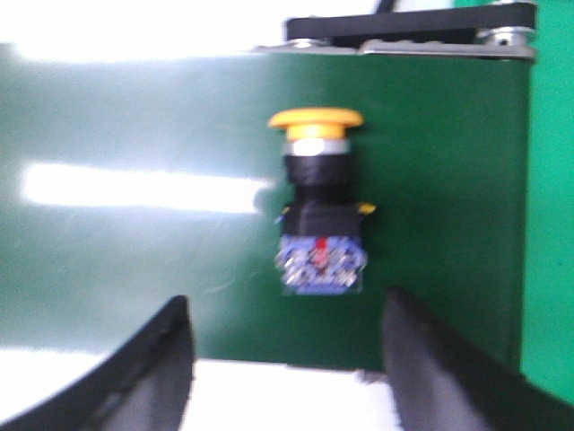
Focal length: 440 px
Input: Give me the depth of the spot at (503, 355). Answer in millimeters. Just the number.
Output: 204
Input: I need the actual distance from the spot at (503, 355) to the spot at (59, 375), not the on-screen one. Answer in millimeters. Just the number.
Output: 206
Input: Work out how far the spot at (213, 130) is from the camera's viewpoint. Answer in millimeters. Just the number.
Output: 203
